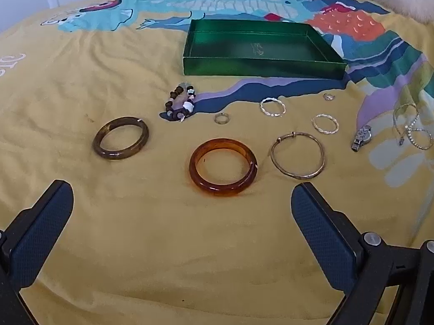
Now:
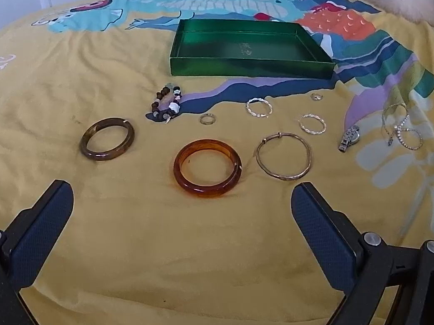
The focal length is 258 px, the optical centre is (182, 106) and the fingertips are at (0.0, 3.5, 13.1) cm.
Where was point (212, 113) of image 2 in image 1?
[226, 113]
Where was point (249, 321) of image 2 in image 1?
[268, 319]
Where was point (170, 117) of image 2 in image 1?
[184, 116]
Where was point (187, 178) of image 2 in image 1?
[203, 177]
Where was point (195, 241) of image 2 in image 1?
[212, 239]
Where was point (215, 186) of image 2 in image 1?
[231, 185]
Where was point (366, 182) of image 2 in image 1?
[379, 181]
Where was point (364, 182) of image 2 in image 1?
[377, 181]
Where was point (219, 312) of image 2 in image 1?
[238, 311]
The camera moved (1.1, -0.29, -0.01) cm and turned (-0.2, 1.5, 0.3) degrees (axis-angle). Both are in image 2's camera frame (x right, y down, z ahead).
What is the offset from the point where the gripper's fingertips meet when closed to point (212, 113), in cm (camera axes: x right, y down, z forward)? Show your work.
Match in image 1: (226, 113)
Lens distortion: small
Corrected for the turn = (226, 113) rotated by (0.2, -1.5, -0.3) degrees = (219, 112)
Shift in x = 219 - 212 = 7 px, too small to triangulate
Depth ≈ 36.0 cm
Right of the camera = (x - centre x) * depth / focal length = (212 - 182) * 36.0 / 258 = 4.2 cm
Down from the camera = (y - centre y) * depth / focal length = (113 - 106) * 36.0 / 258 = 1.0 cm
From the fingertips = (right, down, depth) - fingertips = (4.2, 1.0, 36.0) - (0.0, 3.5, 13.1) = (4.2, -2.5, 22.9) cm
If I closed now, would that point be between the fingertips? no
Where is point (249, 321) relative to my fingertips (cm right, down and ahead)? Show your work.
Match in image 1: (268, 319)
Lens distortion: too large to triangulate
Depth ≈ 14.0 cm
Right of the camera ≈ 5.1 cm
Down from the camera ≈ 16.3 cm
From the fingertips = (right, down, depth) - fingertips = (5.1, 16.3, 14.0) - (0.0, 3.5, 13.1) = (5.1, 12.8, 0.9) cm
If I closed now, would that point be between the fingertips? no
